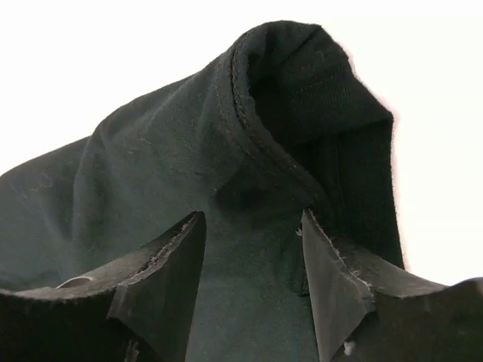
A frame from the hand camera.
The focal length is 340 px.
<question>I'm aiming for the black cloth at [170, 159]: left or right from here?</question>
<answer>left</answer>
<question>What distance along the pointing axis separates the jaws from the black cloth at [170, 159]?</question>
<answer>about 0.8 centimeters</answer>
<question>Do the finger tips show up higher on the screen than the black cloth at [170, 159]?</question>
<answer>no</answer>
